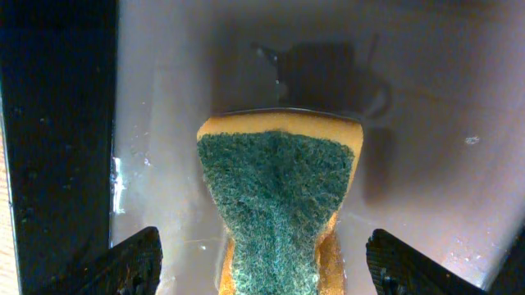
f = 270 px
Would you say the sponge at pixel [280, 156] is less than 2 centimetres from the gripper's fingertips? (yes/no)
No

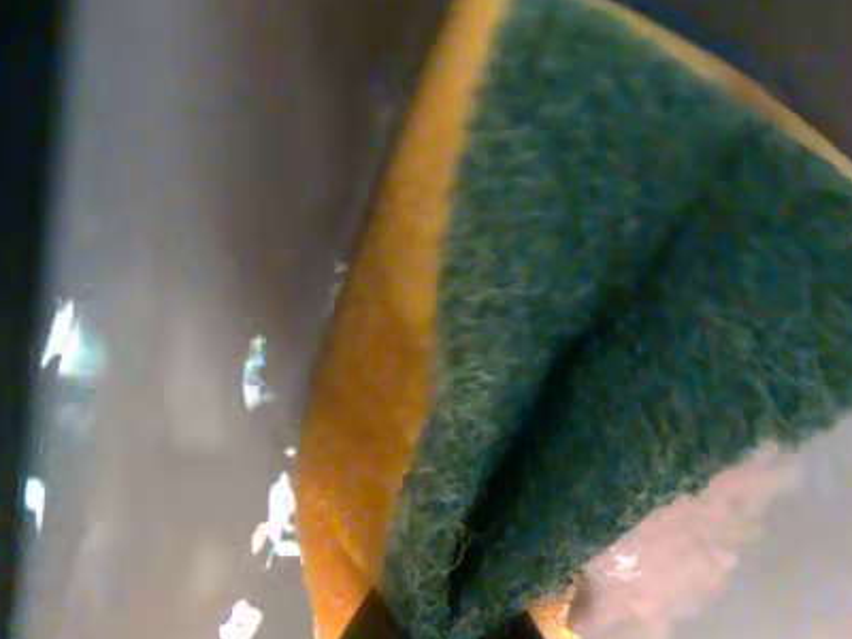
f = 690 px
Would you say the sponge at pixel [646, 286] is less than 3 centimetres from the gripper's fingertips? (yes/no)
No

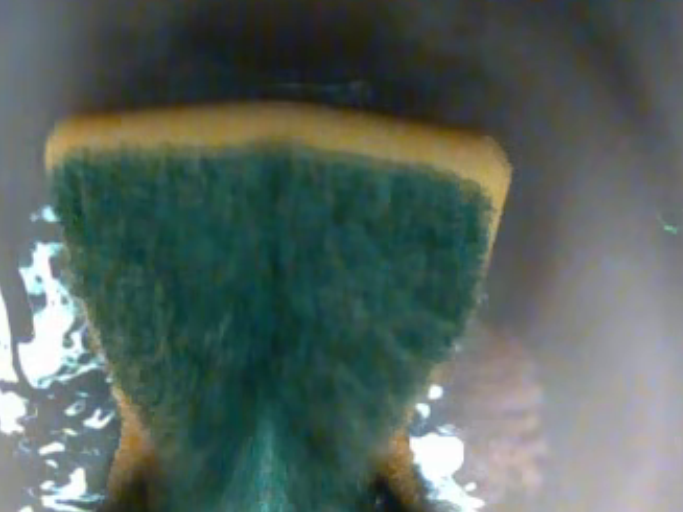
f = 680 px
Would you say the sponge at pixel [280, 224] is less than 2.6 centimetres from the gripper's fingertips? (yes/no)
No

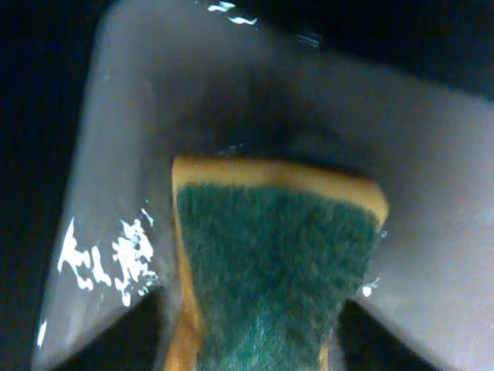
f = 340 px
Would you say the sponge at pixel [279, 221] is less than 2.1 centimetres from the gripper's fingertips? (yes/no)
No

